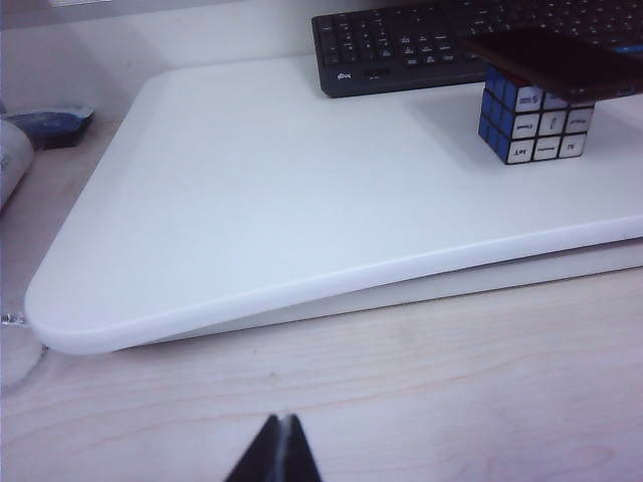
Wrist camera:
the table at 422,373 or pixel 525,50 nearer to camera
Looks like the table at 422,373.

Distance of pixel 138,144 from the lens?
40.6 centimeters.

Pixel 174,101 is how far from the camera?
About 48.2 centimeters.

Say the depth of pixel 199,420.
24.7 centimeters from the camera.

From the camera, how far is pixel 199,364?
27.7 centimeters, roughly.

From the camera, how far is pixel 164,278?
That's 26.1 centimeters.

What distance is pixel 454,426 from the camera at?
Estimated at 23.5 centimeters.

